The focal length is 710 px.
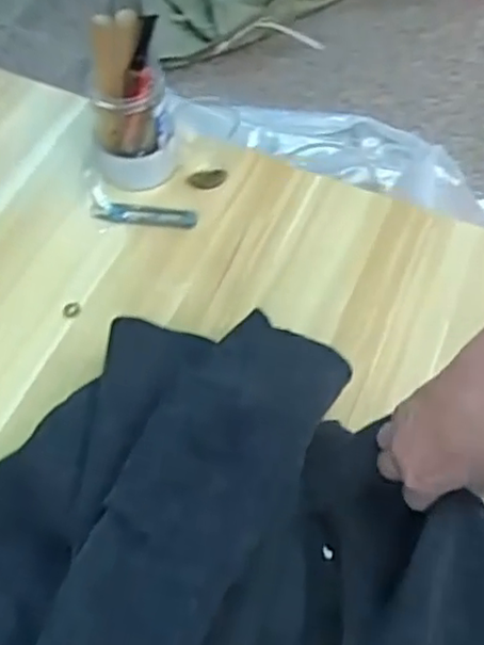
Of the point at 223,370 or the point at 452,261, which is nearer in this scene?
the point at 223,370

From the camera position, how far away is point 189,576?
1.480 feet

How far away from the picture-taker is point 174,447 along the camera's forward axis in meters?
0.50

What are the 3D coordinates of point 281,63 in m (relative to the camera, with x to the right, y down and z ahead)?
(0.102, -0.662, 1.786)

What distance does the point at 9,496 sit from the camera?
0.51m

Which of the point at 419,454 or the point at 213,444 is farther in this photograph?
the point at 213,444

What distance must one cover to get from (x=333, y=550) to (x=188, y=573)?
11.5 centimetres

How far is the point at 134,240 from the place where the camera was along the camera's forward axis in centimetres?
67.4

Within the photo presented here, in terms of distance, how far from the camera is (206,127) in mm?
1610

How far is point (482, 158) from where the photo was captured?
1.65 meters

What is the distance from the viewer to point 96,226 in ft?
2.23

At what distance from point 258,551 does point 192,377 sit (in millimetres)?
138

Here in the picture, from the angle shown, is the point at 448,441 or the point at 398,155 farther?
the point at 398,155

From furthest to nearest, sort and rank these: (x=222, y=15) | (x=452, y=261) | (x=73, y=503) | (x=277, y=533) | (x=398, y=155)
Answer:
(x=222, y=15), (x=398, y=155), (x=452, y=261), (x=73, y=503), (x=277, y=533)

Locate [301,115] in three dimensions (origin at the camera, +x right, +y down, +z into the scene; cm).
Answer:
(14.2, -49.7, 168.4)

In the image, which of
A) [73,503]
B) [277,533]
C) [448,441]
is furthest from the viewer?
[73,503]

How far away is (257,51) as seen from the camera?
1.78m

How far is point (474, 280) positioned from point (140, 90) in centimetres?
35.2

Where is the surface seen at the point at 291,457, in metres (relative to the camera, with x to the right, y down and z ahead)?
(0.034, 0.093, 0.491)

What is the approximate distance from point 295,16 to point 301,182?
1277 millimetres

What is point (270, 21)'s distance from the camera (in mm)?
1779

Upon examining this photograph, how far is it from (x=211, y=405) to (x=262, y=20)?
1519 mm

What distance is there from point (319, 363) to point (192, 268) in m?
0.19
